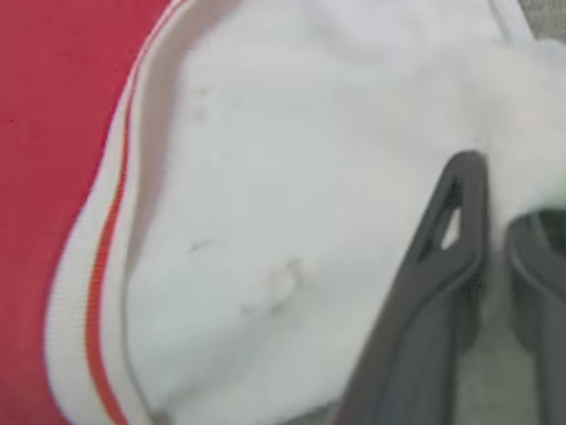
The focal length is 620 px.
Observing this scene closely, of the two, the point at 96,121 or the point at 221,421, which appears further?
the point at 96,121

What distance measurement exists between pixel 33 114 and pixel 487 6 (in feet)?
0.459

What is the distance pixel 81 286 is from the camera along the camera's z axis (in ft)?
0.556

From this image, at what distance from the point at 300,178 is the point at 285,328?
3.3cm

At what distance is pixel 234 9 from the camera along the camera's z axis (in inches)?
6.63

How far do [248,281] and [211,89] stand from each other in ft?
0.166

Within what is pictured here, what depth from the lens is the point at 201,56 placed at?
16.8 cm

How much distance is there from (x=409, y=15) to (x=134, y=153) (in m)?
0.075

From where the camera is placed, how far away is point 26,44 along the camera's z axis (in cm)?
21.6

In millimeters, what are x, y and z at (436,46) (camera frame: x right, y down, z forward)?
(34, -38, 135)

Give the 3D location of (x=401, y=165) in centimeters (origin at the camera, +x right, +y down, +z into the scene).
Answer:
(2.5, -1.0, 13.2)

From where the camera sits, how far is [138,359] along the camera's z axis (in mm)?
159

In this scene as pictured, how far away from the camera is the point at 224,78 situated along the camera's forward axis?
16.4cm

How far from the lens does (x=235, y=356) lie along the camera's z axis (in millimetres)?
151

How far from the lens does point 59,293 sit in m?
0.174

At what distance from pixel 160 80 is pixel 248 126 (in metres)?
0.028

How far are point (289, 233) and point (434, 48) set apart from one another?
53 mm

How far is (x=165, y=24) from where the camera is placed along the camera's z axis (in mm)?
173

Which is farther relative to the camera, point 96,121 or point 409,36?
point 96,121

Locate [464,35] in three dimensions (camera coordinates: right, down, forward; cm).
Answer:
(4.0, -4.0, 13.3)
